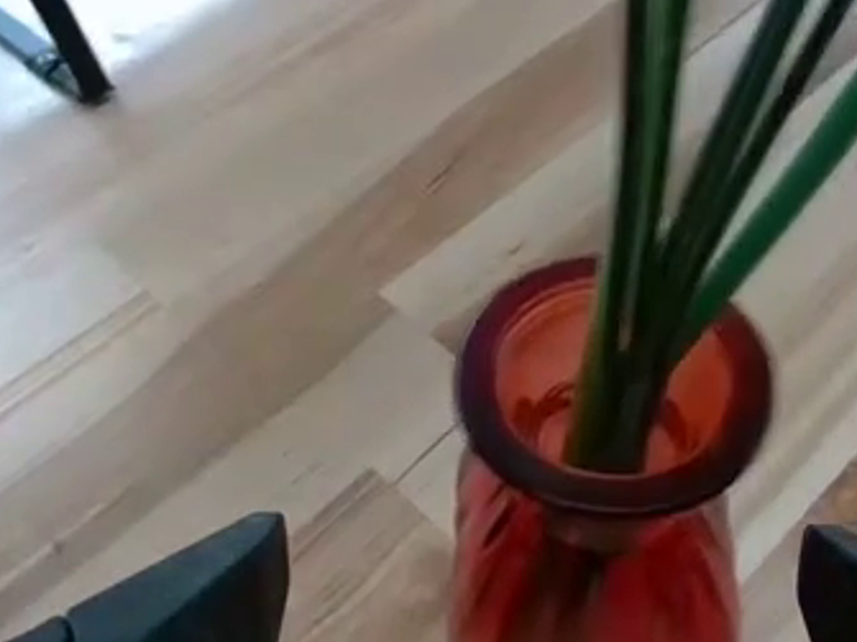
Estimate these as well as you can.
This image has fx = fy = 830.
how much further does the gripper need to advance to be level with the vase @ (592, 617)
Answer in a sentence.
The axial distance from the jaws to the vase @ (592, 617) is 0.013 meters.

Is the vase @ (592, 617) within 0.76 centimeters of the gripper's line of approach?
No.

